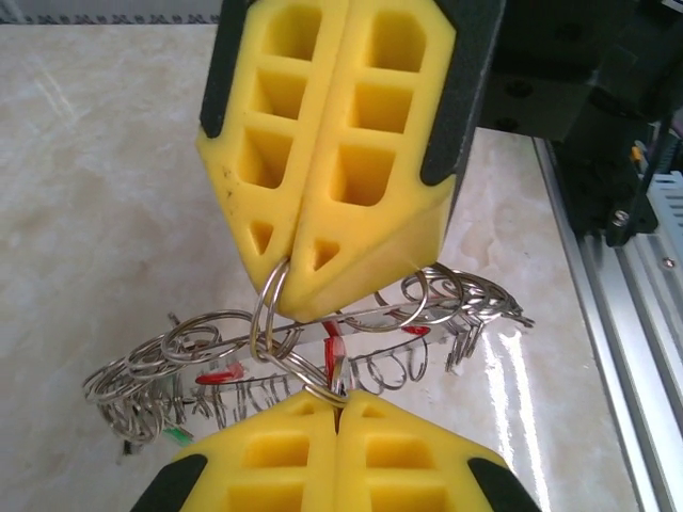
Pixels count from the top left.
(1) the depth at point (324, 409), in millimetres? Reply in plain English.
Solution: Relative to the camera, point (324, 409) sits at a depth of 81 mm.
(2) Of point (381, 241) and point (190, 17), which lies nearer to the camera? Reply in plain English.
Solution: Between point (381, 241) and point (190, 17), the one closer to the camera is point (381, 241).
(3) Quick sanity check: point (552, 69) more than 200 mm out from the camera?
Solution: Nope
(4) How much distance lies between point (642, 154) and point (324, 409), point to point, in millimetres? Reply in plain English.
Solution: The direct distance between point (642, 154) and point (324, 409) works out to 431 mm.
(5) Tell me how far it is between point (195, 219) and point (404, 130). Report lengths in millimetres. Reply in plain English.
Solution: As the crow flies, point (195, 219) to point (404, 130) is 344 mm.
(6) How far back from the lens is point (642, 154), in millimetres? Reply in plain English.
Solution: The estimated depth of point (642, 154) from the camera is 380 mm.
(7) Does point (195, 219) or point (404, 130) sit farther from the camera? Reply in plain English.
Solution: Of the pair point (195, 219) and point (404, 130), the one farther out is point (195, 219).
